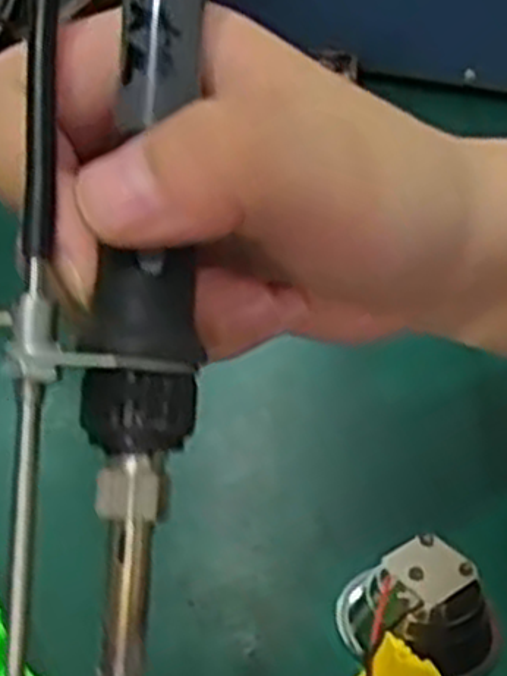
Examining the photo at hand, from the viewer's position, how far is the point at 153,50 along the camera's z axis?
191 millimetres

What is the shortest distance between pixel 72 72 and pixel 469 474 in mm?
193

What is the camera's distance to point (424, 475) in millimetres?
339

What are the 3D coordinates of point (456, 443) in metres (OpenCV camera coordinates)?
(0.064, 0.033, 0.349)

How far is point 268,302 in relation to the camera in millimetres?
210

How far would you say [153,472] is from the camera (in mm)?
188

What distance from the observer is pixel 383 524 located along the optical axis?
325 millimetres

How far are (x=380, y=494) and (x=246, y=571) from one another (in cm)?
5.1

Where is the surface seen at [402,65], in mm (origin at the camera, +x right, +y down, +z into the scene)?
(74, -133, 568)

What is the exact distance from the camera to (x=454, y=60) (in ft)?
1.852

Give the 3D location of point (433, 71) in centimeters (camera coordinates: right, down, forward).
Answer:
(8.9, -13.1, 56.9)

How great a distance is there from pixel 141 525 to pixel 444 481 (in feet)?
0.564

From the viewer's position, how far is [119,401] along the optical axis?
0.602 ft

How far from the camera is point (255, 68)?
0.209m

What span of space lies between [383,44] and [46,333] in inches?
16.47

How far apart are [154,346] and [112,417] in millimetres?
14

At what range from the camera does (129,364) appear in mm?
183
